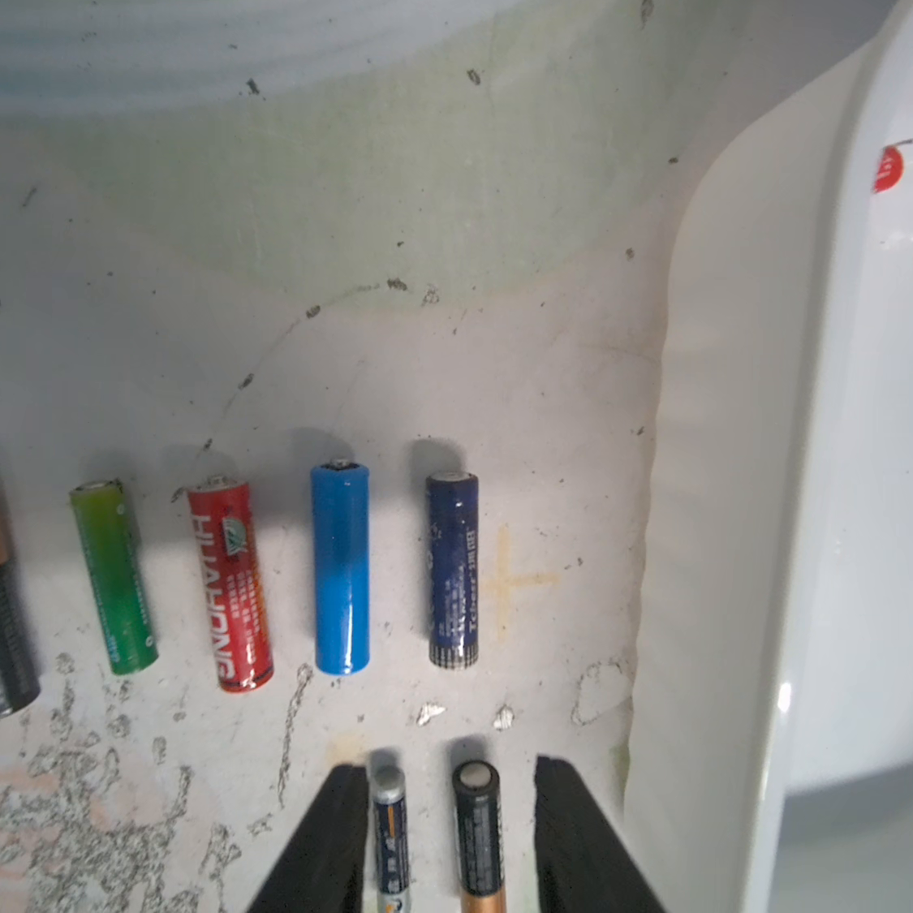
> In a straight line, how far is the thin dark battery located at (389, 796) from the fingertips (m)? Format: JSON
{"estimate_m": 0.068}
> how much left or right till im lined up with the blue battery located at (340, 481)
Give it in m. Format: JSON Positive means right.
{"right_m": -0.026}
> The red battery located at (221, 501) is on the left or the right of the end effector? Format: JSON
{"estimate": "left"}
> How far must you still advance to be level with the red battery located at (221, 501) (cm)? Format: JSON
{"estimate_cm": 4.3}
